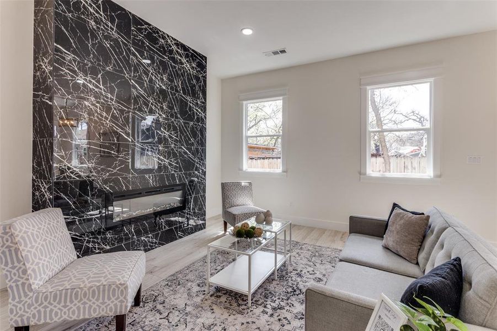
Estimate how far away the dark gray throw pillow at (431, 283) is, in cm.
104.4
